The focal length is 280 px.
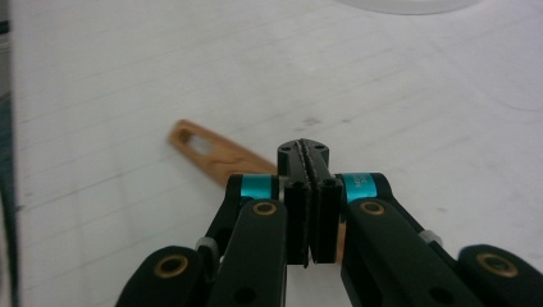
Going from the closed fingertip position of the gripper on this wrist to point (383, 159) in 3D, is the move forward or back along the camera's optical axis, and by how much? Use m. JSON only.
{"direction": "forward", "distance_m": 0.038}

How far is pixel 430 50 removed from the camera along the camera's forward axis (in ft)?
0.621

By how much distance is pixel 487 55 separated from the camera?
187mm

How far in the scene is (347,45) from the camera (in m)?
0.191

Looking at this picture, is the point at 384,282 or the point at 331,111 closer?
the point at 384,282

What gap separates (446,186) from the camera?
144 mm

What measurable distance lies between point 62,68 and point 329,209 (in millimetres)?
203

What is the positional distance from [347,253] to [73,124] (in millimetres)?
172

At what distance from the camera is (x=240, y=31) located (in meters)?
0.197

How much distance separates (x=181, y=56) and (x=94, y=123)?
0.224ft

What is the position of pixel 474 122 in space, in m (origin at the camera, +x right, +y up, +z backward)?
(0.119, 0.018, -0.162)

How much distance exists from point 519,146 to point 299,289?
0.478ft

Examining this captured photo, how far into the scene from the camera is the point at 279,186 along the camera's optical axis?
0.082m

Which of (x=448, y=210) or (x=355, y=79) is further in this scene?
(x=355, y=79)

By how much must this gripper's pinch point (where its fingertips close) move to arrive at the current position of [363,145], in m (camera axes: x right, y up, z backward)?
(0.042, 0.011, -0.042)

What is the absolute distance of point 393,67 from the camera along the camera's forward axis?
0.597 ft

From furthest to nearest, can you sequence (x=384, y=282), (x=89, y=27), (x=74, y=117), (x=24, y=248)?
(x=89, y=27) → (x=74, y=117) → (x=24, y=248) → (x=384, y=282)

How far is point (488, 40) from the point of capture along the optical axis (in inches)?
7.66

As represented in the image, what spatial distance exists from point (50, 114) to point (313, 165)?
17.1cm

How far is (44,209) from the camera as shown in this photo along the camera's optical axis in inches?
5.59

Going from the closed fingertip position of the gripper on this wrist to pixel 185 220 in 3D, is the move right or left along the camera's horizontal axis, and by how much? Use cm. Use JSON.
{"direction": "left", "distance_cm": 5.2}

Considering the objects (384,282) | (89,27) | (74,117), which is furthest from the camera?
(89,27)

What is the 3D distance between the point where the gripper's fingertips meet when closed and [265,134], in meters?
0.050

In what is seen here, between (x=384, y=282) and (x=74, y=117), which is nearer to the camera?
(x=384, y=282)

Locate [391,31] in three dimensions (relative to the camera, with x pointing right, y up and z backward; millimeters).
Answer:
(85, 87, -198)

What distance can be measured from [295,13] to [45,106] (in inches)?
6.99

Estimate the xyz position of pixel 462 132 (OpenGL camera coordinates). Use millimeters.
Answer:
(110, 12, -159)
